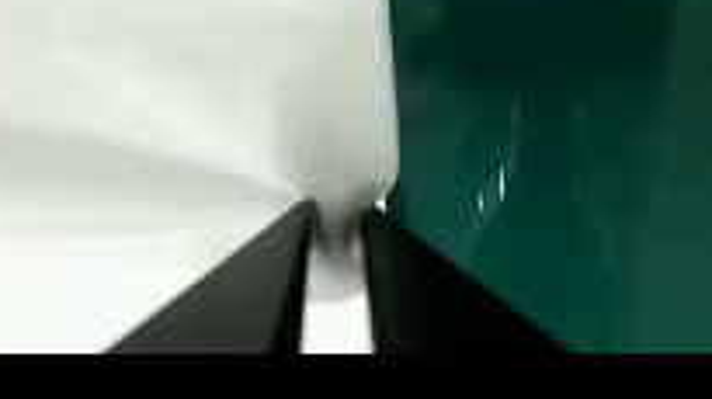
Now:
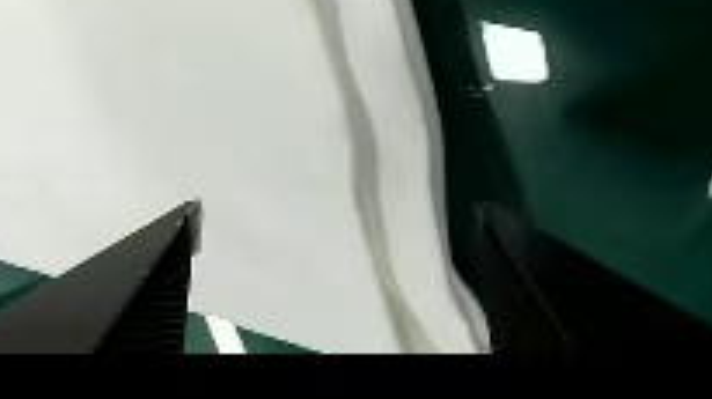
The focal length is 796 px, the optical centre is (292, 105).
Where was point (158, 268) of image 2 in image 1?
on the gripper
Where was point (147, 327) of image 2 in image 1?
on the gripper
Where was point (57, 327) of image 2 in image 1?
on the gripper
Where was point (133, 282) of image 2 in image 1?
on the gripper
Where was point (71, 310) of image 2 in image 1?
on the gripper
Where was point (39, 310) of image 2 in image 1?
on the gripper
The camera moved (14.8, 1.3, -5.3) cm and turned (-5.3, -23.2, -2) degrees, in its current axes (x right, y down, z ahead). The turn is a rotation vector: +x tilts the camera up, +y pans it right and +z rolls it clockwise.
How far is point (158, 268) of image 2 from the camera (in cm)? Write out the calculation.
Same point in image 1: it moves with the camera, so can't triangulate
Depth by eye: about 13.7 cm
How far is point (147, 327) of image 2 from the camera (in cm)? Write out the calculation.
Same point in image 1: it moves with the camera, so can't triangulate
Depth by eye: about 13.7 cm
